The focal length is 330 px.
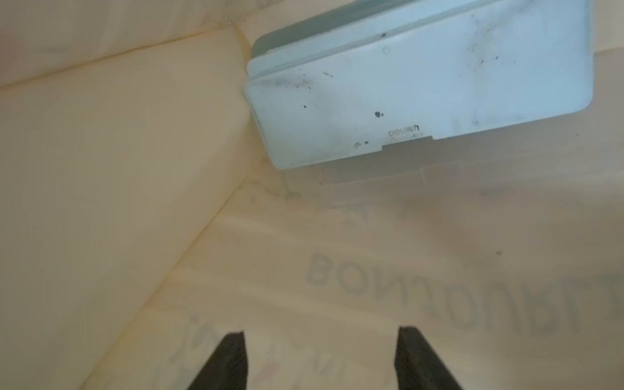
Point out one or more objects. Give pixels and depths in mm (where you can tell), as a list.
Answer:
- bag (44,186)
- pale blue pencil case (420,82): 188 mm

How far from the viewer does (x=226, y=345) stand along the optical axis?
0.095 m

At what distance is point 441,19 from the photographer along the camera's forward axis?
169mm

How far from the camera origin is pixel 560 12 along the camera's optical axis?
13.6 cm

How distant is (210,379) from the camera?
0.270 ft

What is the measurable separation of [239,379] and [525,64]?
0.552 ft

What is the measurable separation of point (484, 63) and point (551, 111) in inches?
1.52

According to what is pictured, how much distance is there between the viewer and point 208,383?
0.081m

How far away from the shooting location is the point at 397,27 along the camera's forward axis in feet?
0.585

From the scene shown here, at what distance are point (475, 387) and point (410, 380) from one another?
3.63 inches

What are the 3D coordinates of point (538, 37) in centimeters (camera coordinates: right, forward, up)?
(10.2, 14.4, 6.6)

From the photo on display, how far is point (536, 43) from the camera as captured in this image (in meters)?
0.146

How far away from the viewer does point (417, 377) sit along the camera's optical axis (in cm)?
8.5

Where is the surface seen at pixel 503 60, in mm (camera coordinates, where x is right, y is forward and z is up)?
(91, 153, 60)
